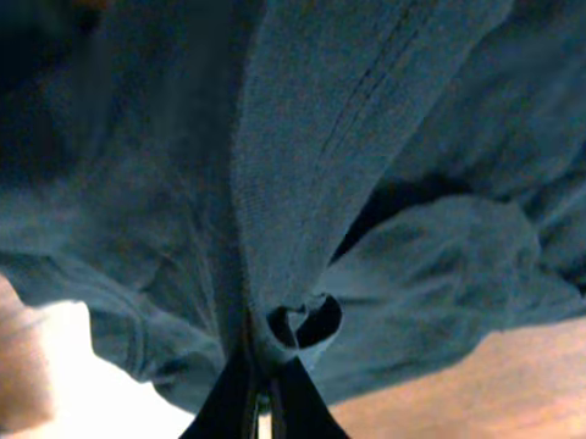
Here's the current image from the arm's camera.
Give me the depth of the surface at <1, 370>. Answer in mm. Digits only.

195

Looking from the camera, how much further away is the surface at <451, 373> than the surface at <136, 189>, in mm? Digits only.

109

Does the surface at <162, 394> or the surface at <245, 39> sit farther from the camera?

surface at <162, 394>

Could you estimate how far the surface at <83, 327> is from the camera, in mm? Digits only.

184

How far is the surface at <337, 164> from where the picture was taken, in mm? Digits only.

127

